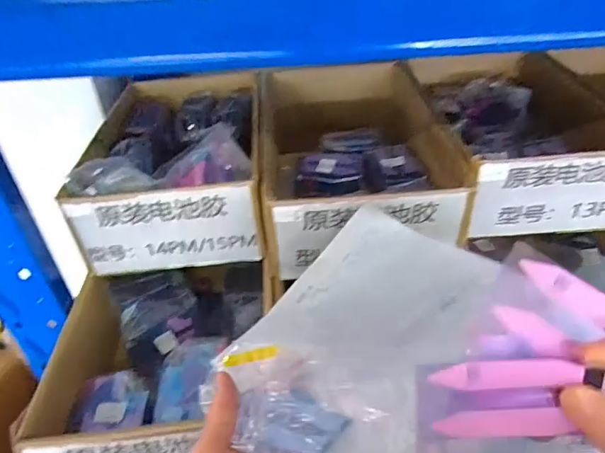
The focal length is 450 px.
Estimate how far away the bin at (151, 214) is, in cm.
65.0
